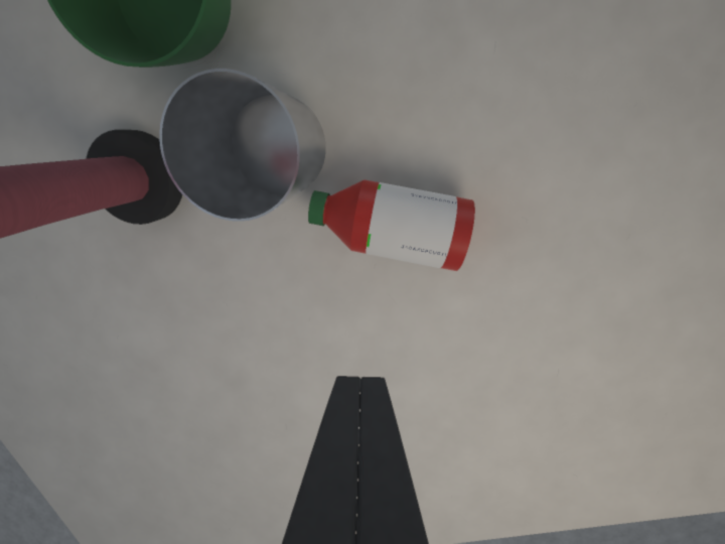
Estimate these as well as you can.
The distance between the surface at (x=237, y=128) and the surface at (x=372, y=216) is 16 centimetres.
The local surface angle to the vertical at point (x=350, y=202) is 44°.
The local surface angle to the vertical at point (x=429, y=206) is 42°.
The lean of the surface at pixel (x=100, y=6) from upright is 13°.
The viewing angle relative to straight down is 21°.
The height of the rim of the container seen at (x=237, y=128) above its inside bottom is 10 centimetres.
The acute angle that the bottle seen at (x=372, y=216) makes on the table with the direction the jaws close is 8°.
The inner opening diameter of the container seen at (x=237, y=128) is 9 centimetres.
